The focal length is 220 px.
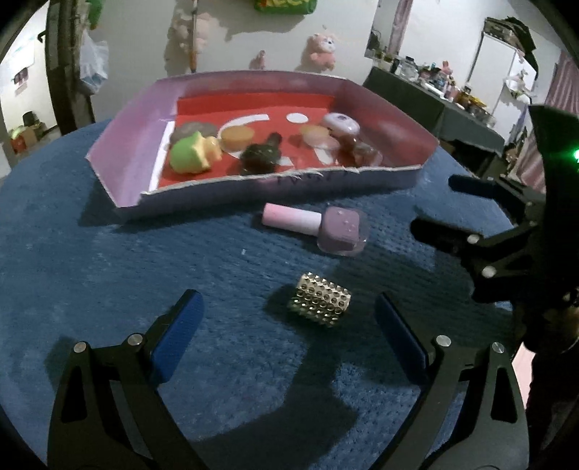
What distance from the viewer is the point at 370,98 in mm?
276

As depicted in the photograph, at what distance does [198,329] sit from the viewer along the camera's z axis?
114mm

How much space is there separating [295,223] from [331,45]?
135.2 centimetres

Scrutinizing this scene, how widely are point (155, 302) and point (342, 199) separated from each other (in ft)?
0.575

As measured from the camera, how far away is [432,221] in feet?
0.404

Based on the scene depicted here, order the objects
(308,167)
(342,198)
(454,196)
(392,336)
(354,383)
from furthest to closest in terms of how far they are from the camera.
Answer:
(454,196), (308,167), (342,198), (354,383), (392,336)

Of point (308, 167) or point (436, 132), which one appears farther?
point (436, 132)

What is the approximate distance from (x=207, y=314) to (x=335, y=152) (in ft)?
0.734

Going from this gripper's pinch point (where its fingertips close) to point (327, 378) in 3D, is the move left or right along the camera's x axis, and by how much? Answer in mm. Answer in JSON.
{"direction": "right", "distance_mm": 23}

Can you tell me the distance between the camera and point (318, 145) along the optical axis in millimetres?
255

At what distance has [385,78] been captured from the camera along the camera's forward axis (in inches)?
43.30

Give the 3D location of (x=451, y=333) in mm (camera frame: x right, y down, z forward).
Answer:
(128, 80, 127)

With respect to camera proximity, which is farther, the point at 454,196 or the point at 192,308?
the point at 454,196

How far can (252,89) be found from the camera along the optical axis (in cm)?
28.8

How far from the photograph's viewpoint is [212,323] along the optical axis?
0.387ft

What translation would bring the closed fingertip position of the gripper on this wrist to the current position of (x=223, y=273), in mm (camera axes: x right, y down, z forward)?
(-42, -7, 9)

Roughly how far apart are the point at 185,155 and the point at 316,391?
0.650ft

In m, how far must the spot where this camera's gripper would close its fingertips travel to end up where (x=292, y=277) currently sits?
0.016

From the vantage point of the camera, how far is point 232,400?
91 mm

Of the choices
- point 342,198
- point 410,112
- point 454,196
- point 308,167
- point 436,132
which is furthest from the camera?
point 410,112

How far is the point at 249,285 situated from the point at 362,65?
1.651 metres

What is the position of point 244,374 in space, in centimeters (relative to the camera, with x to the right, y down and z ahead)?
(-2.4, 7.8, 10.2)

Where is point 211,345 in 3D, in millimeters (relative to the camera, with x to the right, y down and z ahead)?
(-43, 65, 110)

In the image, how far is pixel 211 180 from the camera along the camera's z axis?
0.135m

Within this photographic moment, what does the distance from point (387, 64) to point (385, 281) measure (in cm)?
163.6

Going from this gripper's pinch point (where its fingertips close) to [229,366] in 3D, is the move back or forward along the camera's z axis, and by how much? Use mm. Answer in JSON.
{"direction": "back", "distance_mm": 27}

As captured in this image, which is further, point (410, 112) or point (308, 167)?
point (410, 112)
